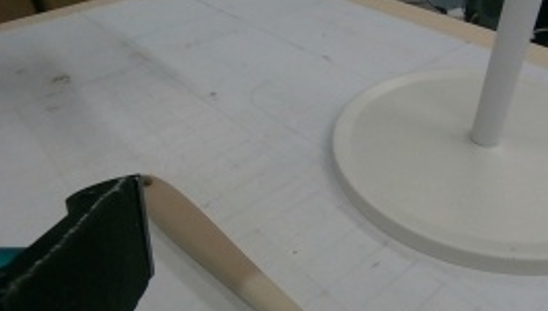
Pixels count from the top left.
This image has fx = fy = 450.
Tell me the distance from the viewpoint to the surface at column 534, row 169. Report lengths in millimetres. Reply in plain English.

From the lens, the surface at column 534, row 169 is about 262 mm away.

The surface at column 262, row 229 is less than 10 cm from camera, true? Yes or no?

no

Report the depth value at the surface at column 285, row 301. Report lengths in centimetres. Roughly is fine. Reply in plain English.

Seen from the camera, the surface at column 285, row 301 lies at a depth of 21 cm.

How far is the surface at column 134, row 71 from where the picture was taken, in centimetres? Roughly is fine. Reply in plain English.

The distance from the camera to the surface at column 134, row 71 is 44 cm.

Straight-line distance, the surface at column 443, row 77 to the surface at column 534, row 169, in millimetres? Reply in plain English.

distance from the surface at column 443, row 77 to the surface at column 534, row 169 is roughly 126 mm

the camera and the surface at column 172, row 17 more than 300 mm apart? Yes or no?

yes

